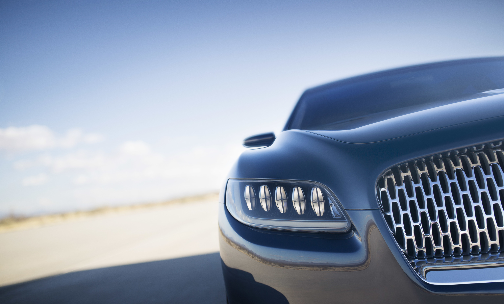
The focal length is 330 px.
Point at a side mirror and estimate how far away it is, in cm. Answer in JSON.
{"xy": [259, 140], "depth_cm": 215.8}
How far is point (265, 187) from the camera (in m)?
1.26
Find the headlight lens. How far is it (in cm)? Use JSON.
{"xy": [285, 205], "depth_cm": 121.3}
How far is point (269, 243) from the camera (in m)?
1.13
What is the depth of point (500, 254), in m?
1.08
